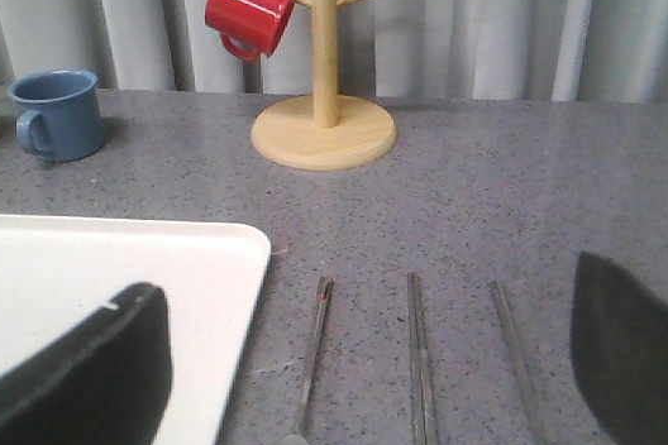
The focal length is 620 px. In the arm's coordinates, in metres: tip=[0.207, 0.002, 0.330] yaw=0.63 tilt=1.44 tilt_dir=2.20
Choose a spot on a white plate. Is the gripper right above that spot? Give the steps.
White plate: at (39, 273)
Spot straight below the gripper: below the image
Error right in the image ≈ -0.248 m
Error up in the image ≈ 0.270 m
Image right, in the arm's axes = (cos(yaw), sin(yaw)) = (cos(0.63), sin(0.63)) = (0.808, 0.589)
Image up, in the arm's axes = (-sin(yaw), cos(yaw)) = (-0.589, 0.808)
Move = error right × image right + error up × image up = -0.248 × (0.808, 0.589) + 0.270 × (-0.589, 0.808) = (-0.359, 0.072) m
New position = tip + move = (0.207, 0.002) + (-0.359, 0.072) = (-0.152, 0.074) m
Length of the move = √((-0.359)² + 0.072²) = 0.366 m
Lined up (within 0.02 m)? 0.366 ≥ 0.02, so no
